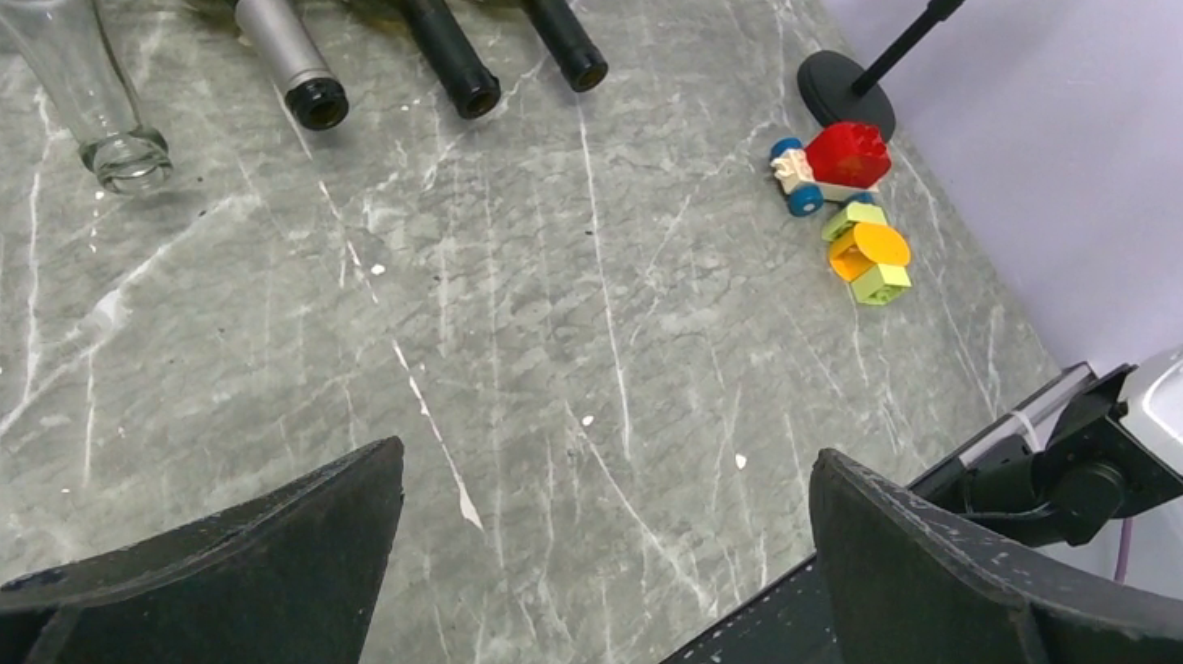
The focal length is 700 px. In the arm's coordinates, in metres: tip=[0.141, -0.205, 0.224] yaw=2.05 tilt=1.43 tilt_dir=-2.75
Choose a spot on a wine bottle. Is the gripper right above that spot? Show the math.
Wine bottle: pixel (260, 15)
Where the gripper would land: (383, 618)
Gap right in the image: about -0.122 m
Gap up in the image: about 0.270 m
Image right, in the arm's axes = (cos(yaw), sin(yaw)) = (cos(2.05), sin(2.05)) = (-0.461, 0.887)
Image up, in the arm's axes = (-sin(yaw), cos(yaw)) = (-0.887, -0.461)
Move = gap right * image right + gap up * image up = -0.122 * (-0.461, 0.887) + 0.270 * (-0.887, -0.461) = (-0.183, -0.233) m
New position = tip + move = (0.141, -0.205) + (-0.183, -0.233) = (-0.042, -0.438) m
Length of the move = sqrt((-0.183)^2 + (-0.233)^2) = 0.296 m
Lined up (within 0.02 m)? 0.296 >= 0.02, so no
